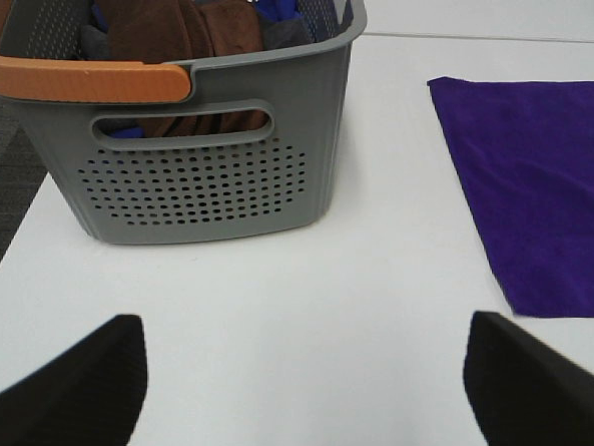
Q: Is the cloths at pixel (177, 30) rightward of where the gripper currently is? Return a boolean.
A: false
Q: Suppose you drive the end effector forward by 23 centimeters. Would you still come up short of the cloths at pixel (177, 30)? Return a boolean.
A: true
